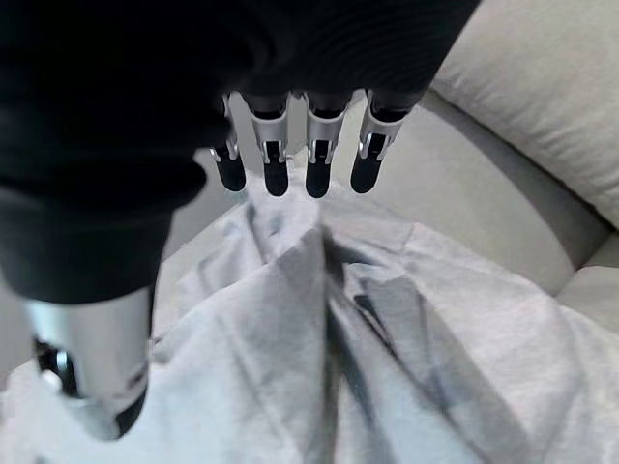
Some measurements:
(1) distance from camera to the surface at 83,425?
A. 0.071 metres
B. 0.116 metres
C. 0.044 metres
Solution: A.
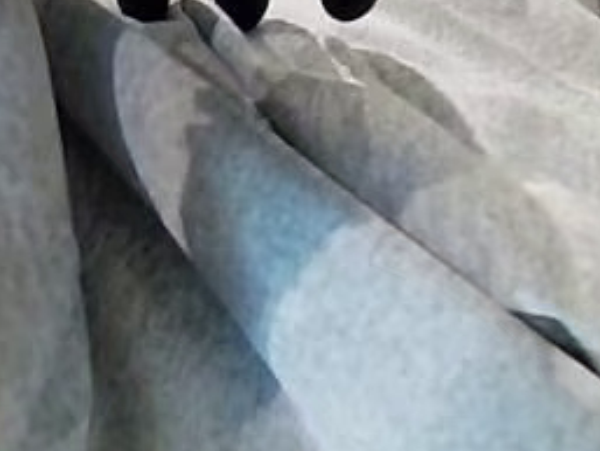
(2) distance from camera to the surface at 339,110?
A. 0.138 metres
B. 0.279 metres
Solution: A.
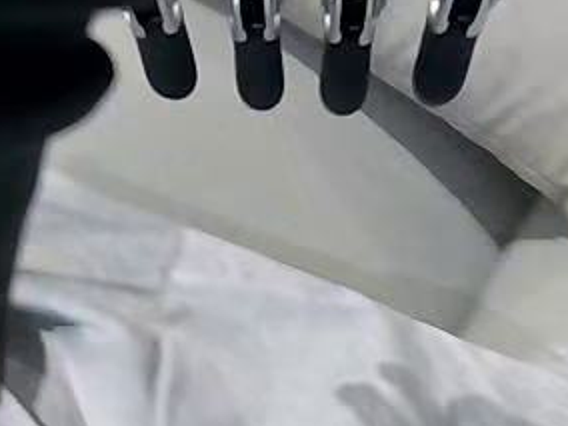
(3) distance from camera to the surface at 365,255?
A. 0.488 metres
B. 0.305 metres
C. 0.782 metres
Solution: A.
